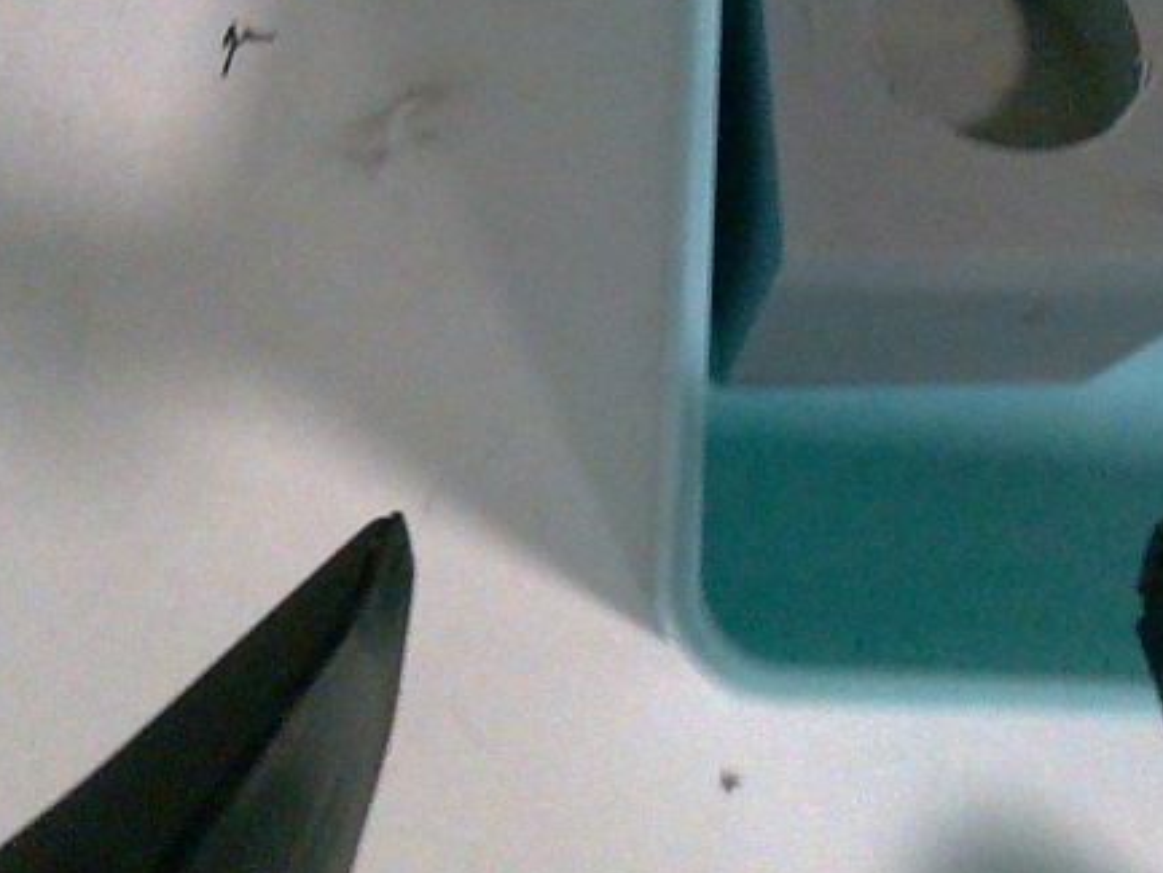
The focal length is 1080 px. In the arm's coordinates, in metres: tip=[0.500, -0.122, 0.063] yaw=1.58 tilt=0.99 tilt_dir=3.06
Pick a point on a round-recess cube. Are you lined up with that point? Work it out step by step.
Round-recess cube: pixel (992, 154)
Spot straight below the gripper: (683, 606)
Error right in the image ≈ 0.057 m
Error up in the image ≈ 0.081 m
Image right, in the arm's axes = (cos(yaw), sin(yaw)) = (cos(1.58), sin(1.58)) = (-0.009, 1.000)
Image up, in the arm's axes = (-sin(yaw), cos(yaw)) = (-1.000, -0.009)
Move = error right · image right + error up · image up = 0.057 · (-0.009, 1.000) + 0.081 · (-1.000, -0.009) = (-0.082, 0.056) m
Goal = tip + move = (0.500, -0.122) + (-0.082, 0.056) = (0.418, -0.066) m
Length of the move = √((-0.082)² + 0.056²) = 0.099 m
Lined up (within 0.02 m)? 0.099 ≥ 0.02, so no
